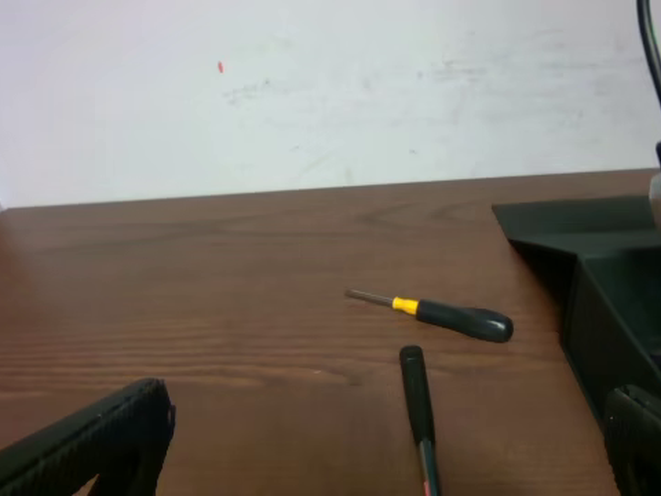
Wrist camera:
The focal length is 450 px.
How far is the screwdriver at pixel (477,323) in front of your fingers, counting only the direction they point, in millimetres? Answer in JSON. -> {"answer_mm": 215}
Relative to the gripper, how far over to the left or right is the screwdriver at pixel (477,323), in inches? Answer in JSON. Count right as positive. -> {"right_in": 2.6}
